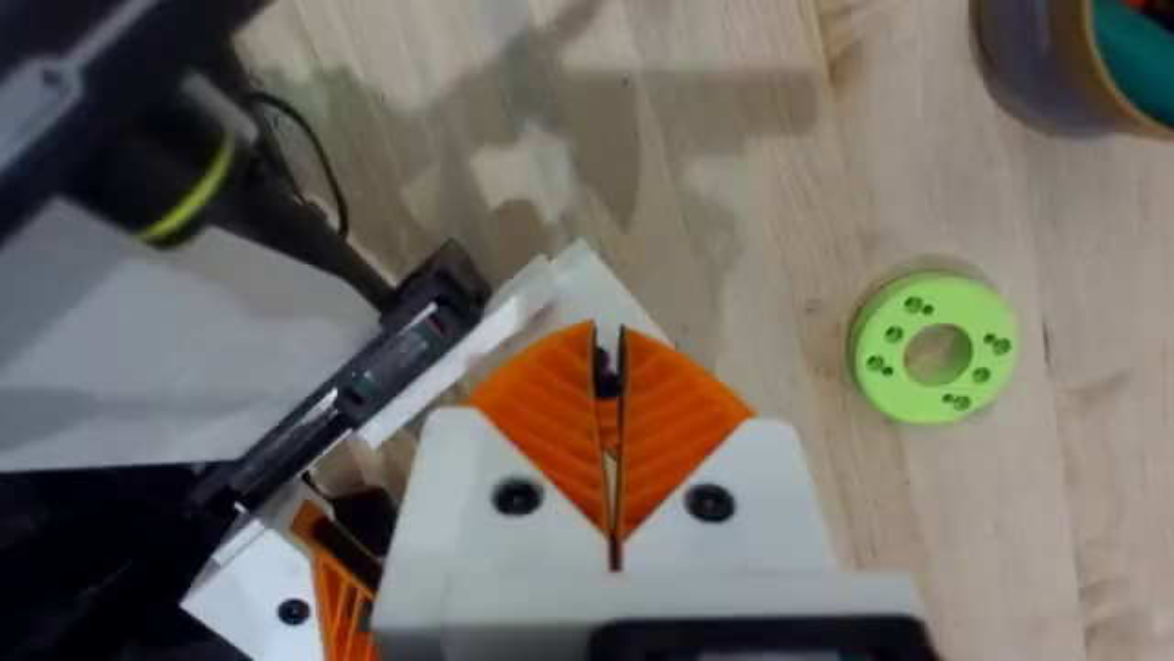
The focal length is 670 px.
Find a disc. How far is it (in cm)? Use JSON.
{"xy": [934, 346], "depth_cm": 39.0}
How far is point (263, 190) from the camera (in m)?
0.181
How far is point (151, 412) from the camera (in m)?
0.144
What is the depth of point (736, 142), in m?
0.355
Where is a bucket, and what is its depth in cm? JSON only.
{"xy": [1081, 57], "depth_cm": 25.7}
